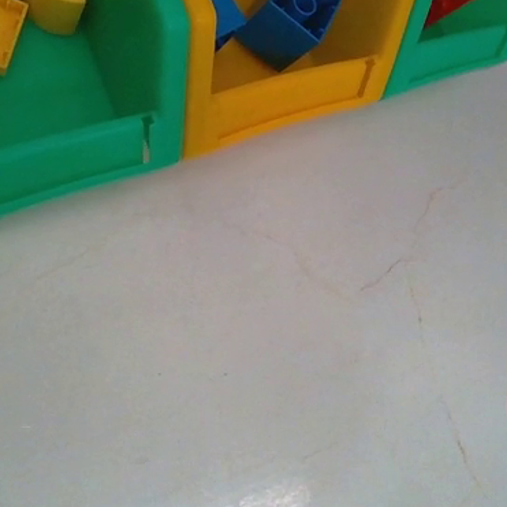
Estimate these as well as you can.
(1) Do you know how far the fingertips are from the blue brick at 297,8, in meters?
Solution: 0.200 m
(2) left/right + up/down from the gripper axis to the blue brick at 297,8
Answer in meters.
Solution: right: 0.027 m, then up: 0.038 m
